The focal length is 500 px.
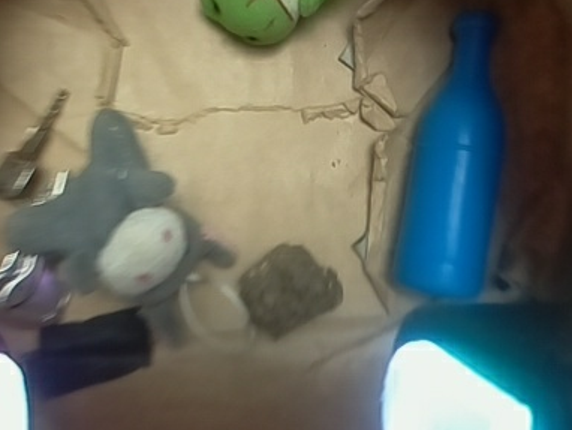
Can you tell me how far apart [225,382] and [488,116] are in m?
0.141

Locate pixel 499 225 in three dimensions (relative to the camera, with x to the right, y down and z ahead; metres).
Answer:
(0.081, 0.004, 0.202)

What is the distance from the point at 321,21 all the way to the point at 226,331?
0.130 metres

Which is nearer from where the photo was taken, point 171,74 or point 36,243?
point 36,243

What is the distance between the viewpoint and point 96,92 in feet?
0.607

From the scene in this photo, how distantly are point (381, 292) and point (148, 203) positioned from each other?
10.3 centimetres

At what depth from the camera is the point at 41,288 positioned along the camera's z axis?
0.180 meters

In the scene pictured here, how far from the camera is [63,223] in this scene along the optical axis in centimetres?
15.6

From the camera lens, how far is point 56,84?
0.596 feet

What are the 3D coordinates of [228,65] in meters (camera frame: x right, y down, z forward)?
(-0.022, -0.060, 0.195)

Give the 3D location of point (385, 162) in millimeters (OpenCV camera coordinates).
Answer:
(39, -21, 204)

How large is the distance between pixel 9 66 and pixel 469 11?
184 millimetres

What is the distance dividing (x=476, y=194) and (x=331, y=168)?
5.3 centimetres

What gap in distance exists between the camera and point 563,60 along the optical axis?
188 mm

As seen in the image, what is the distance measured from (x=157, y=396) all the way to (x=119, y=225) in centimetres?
8.0

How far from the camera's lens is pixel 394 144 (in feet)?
0.675

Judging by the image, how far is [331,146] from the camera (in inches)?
8.04

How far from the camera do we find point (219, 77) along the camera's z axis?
19.5 centimetres

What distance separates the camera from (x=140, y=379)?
0.194 meters

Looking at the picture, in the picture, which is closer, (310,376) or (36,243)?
(36,243)
